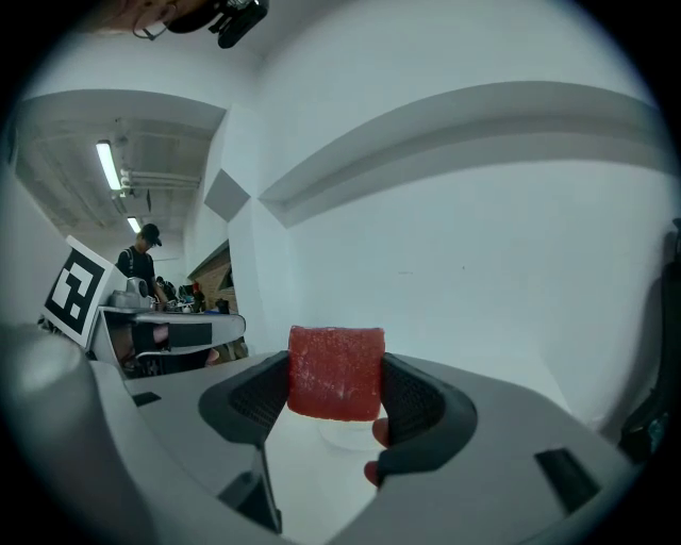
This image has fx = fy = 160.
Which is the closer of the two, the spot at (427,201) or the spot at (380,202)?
the spot at (427,201)

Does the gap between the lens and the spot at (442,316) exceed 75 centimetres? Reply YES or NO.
NO

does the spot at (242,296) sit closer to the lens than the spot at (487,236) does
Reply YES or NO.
NO

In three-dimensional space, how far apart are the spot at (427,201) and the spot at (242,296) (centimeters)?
approx. 100.3 centimetres

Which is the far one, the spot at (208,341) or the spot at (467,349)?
the spot at (467,349)

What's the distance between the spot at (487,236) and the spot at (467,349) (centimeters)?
approx. 34.1 centimetres

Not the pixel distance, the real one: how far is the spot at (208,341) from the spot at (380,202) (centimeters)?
approx. 55.8 centimetres

